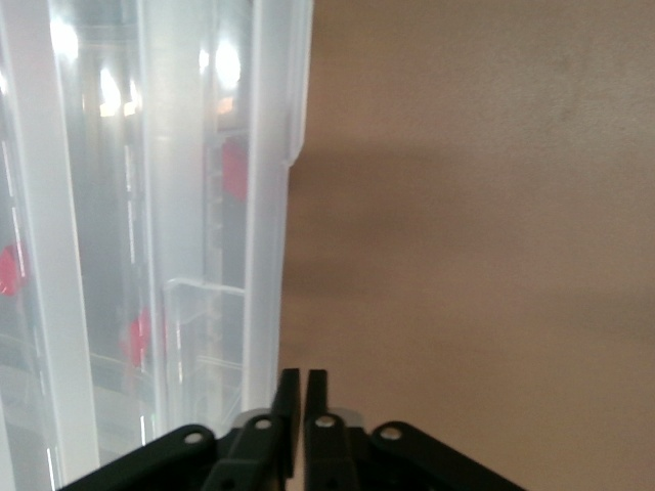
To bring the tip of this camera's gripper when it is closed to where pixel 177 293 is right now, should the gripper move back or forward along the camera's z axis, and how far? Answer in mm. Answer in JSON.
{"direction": "forward", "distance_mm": 103}

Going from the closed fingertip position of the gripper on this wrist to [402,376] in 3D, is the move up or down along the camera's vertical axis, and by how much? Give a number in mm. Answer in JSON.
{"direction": "down", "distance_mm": 52}

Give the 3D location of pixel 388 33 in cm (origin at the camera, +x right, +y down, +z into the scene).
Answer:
(4.0, -14.7, 27.0)

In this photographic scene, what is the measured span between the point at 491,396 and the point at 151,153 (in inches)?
12.40

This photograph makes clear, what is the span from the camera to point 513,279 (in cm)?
29.5

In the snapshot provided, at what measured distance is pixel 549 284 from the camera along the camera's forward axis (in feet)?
0.95

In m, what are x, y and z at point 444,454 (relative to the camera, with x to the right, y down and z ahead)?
(0.029, 0.053, 0.100)

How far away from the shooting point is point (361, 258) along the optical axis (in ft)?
1.05

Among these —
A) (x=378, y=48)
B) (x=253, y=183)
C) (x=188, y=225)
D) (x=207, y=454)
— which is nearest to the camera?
(x=207, y=454)

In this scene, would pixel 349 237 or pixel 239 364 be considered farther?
pixel 349 237

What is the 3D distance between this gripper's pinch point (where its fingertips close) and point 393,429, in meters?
0.06

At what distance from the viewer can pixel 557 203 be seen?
27.4 centimetres

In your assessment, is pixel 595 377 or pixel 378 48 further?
pixel 595 377

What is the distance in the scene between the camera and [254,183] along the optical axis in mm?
177

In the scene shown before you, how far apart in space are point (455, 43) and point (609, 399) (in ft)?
0.94

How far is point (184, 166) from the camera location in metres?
0.24

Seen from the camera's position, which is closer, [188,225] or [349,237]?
[188,225]

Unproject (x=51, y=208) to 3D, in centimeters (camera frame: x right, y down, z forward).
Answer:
(-18.2, -2.6, 25.7)

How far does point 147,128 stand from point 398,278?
0.21m

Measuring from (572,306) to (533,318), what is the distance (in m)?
0.03

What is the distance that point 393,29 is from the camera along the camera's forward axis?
0.27m

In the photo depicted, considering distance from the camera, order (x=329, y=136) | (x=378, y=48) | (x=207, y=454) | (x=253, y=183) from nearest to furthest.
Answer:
1. (x=207, y=454)
2. (x=253, y=183)
3. (x=378, y=48)
4. (x=329, y=136)

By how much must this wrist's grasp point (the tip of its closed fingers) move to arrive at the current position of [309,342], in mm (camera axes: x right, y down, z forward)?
(-7, 25, 188)

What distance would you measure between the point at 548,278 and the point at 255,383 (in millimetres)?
221

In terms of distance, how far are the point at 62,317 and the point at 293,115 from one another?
213 mm

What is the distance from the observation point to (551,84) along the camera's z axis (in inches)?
10.06

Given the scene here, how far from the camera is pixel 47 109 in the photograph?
0.25m
